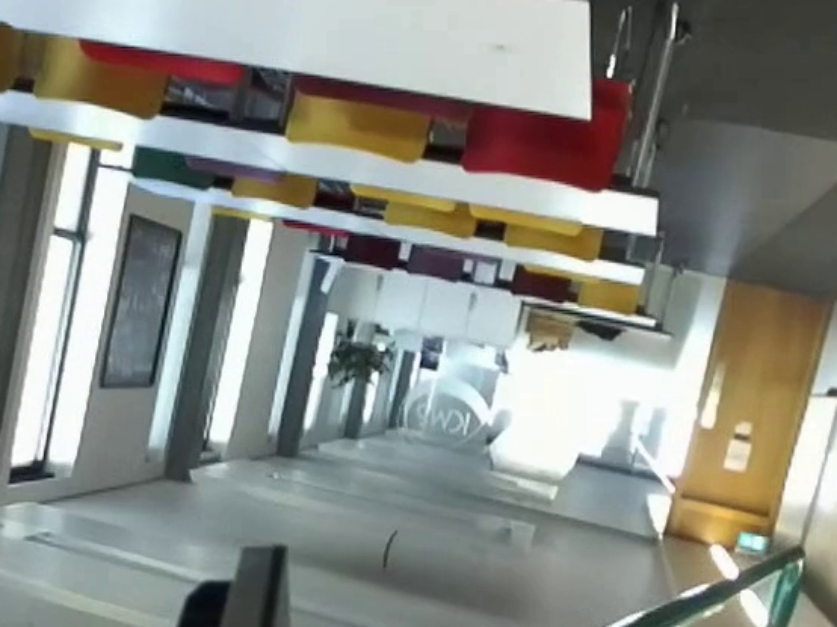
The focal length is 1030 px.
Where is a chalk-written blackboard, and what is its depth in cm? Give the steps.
Location: (150, 254)
Edge pixels: (127, 387), (156, 222)
Apparent size = √((156 - 127)² + (387 - 222)²) = 168 px
Real size ≈ 112.2 cm
Depth = focal length × real size / apparent size = 1030 × 112.2 / 168 = 687.9 cm
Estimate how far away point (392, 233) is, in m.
5.306
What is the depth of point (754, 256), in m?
7.528
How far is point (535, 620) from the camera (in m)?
5.988
